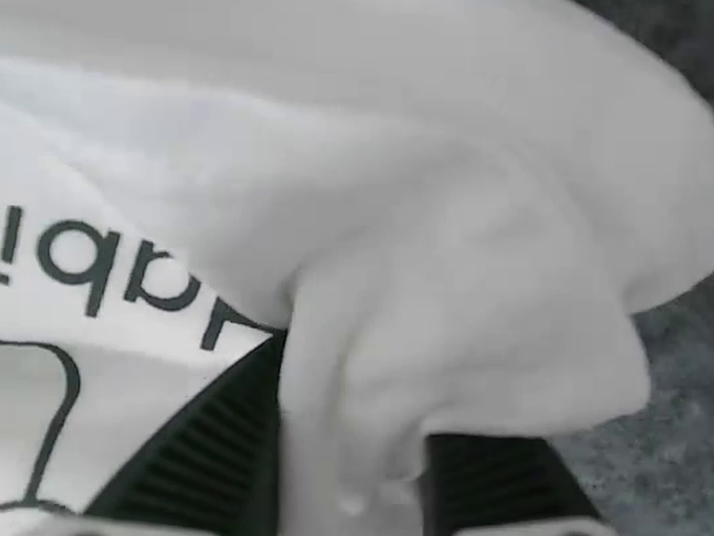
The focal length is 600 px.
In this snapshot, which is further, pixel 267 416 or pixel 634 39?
pixel 267 416

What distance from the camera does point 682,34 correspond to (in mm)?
96

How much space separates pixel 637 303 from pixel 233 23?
0.108m

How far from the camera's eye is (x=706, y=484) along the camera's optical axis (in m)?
0.130

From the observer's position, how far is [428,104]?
0.406 ft

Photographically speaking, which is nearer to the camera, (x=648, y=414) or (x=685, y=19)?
(x=685, y=19)

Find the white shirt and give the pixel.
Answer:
(460, 262)

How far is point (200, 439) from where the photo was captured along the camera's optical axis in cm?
12.2

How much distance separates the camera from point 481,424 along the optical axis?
129 millimetres

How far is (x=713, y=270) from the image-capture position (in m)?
0.117

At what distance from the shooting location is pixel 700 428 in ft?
0.409

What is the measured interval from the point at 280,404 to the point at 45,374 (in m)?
0.075

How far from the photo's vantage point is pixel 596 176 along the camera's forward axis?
124 mm

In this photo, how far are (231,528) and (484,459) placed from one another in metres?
0.049

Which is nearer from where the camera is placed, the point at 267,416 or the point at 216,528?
the point at 216,528

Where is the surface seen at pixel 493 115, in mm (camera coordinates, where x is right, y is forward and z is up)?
(28, 123, 32)

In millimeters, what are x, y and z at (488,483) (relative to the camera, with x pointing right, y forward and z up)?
(25, 112, -40)

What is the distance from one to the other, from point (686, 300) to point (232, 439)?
9.5 centimetres
